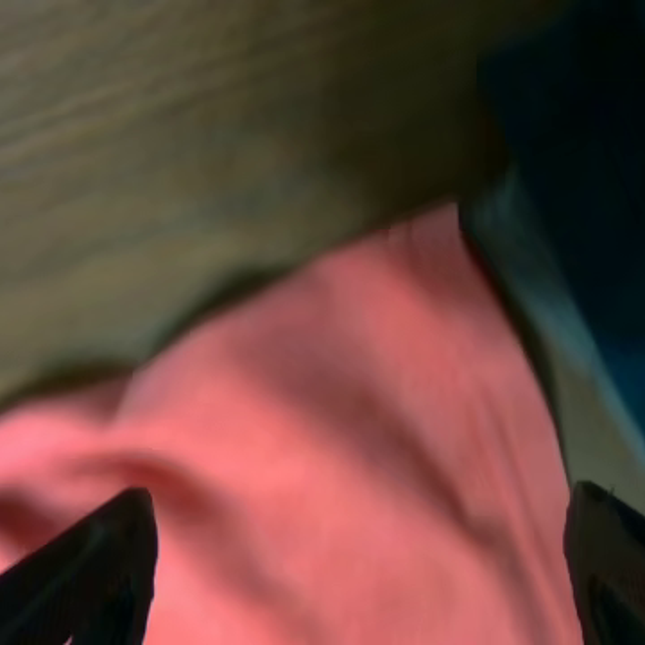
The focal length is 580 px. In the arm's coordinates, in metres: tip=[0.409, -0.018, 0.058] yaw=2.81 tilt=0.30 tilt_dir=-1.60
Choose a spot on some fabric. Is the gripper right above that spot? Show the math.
Fabric: pixel (332, 432)
Where the gripper would land: (379, 412)
Offset right in the picture ≈ -0.013 m
Offset up in the picture ≈ -0.006 m
Picture right, in the arm's axes = (cos(yaw), sin(yaw)) = (cos(2.81), sin(2.81)) = (-0.946, 0.326)
Picture up, in the arm's axes = (-sin(yaw), cos(yaw)) = (-0.326, -0.946)
Move = offset right × picture right + offset up × picture up = -0.013 × (-0.946, 0.326) + (-0.006) × (-0.326, -0.946) = (0.014, 0.001) m
Target = tip + move = (0.409, -0.018) + (0.014, 0.001) = (0.423, -0.017) m
Length of the move = √(0.014² + 0.001²) = 0.014 m
Lined up (within 0.02 m)? 0.014 < 0.02, so yes
